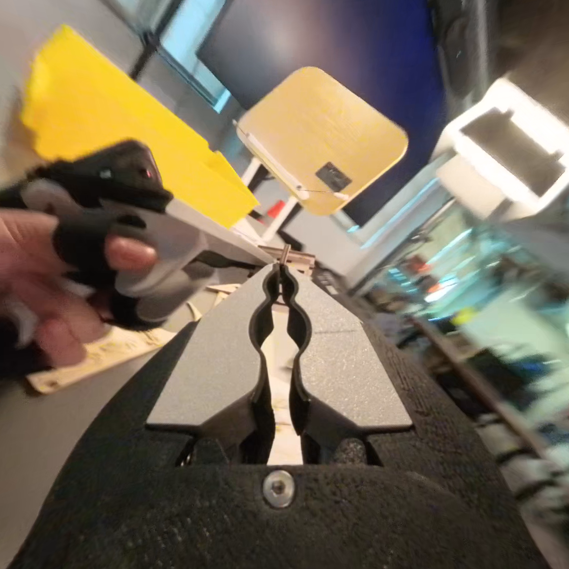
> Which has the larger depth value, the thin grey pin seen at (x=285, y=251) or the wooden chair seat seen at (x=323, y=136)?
the wooden chair seat
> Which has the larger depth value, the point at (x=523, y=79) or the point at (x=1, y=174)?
the point at (x=523, y=79)
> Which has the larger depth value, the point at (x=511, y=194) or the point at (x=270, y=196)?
the point at (x=270, y=196)
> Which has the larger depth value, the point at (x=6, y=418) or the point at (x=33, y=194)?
the point at (x=33, y=194)
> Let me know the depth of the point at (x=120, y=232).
14.0 cm
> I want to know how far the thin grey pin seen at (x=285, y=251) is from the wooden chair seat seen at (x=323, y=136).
52.9 cm
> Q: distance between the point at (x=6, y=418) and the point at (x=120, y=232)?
11.1 cm
